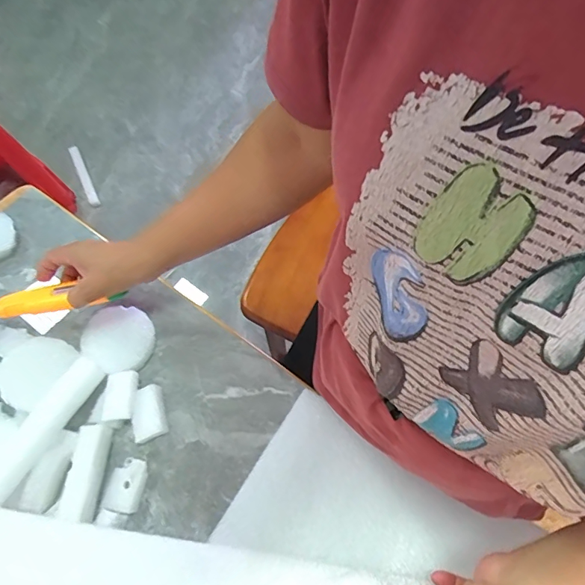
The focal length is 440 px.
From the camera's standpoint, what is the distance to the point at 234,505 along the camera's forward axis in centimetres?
42.4

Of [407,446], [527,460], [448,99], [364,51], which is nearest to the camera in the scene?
[448,99]

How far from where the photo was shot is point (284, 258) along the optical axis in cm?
90.8

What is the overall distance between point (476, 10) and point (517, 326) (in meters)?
0.120

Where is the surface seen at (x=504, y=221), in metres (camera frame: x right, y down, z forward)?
(0.081, -0.027, 0.167)

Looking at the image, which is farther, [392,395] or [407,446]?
[407,446]

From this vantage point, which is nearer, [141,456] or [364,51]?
[364,51]

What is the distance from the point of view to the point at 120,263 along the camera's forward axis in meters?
0.445

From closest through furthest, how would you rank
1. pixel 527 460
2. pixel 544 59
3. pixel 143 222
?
pixel 544 59 < pixel 527 460 < pixel 143 222

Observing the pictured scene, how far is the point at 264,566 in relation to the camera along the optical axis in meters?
0.369

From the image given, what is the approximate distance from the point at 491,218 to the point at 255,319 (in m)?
0.731

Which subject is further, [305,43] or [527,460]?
[305,43]

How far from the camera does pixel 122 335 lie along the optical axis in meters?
0.501

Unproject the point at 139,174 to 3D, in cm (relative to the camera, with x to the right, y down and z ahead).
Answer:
(-55.4, -43.0, 162.3)

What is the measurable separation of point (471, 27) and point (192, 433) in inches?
17.11

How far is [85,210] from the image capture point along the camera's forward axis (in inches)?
63.06

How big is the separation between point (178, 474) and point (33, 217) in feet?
1.369

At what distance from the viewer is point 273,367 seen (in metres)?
0.502

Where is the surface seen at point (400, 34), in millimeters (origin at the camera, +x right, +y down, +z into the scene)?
(42, -101, 172)

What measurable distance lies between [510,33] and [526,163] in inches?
1.68

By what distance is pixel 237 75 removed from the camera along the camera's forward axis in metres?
1.760

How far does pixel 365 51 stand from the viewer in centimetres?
18.7

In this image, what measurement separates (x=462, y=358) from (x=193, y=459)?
1.113ft
